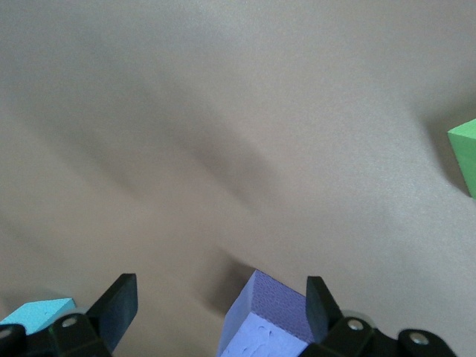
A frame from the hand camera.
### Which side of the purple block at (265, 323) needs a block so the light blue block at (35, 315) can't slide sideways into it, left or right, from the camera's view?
Left

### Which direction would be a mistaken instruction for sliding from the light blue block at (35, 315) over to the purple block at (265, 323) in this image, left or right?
Left

